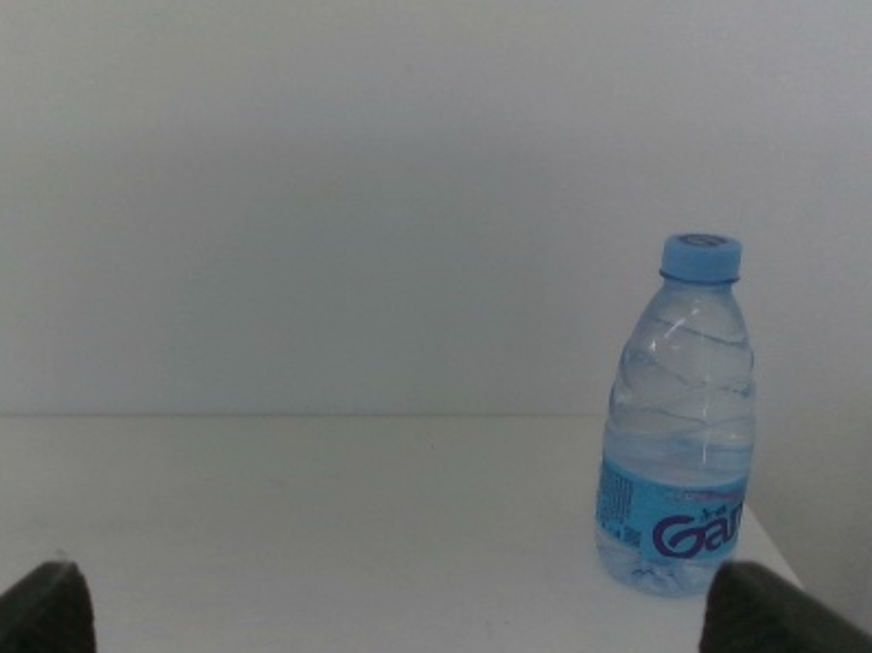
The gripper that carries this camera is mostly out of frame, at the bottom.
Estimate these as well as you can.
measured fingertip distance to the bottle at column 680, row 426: 34.9 cm.
